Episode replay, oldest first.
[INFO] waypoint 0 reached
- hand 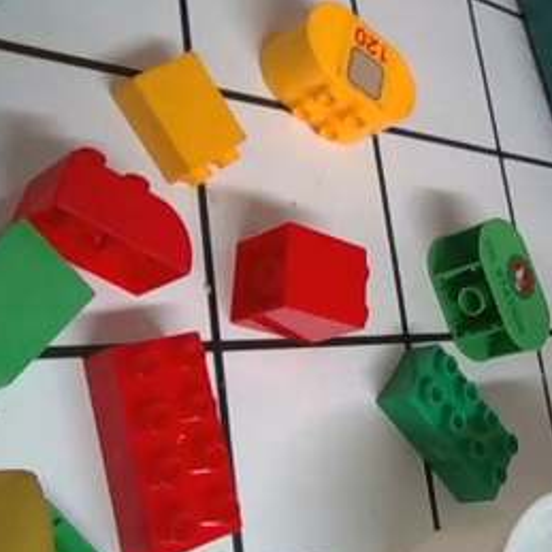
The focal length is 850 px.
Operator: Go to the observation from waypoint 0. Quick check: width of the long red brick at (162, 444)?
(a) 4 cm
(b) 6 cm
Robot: a
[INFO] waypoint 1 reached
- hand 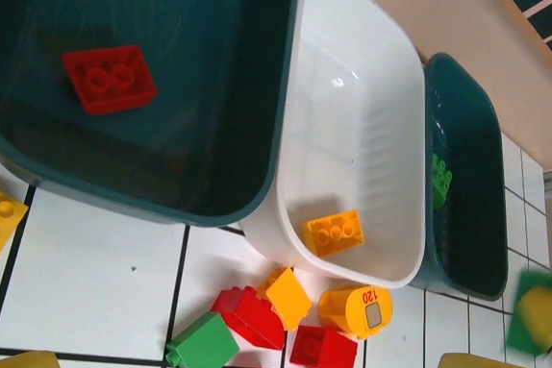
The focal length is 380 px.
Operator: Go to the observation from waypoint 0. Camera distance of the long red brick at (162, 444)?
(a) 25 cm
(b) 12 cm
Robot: a
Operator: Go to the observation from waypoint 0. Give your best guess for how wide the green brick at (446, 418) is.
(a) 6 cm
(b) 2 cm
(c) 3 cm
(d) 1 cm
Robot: c
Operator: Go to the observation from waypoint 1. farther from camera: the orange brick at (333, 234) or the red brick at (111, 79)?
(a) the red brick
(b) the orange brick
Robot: b
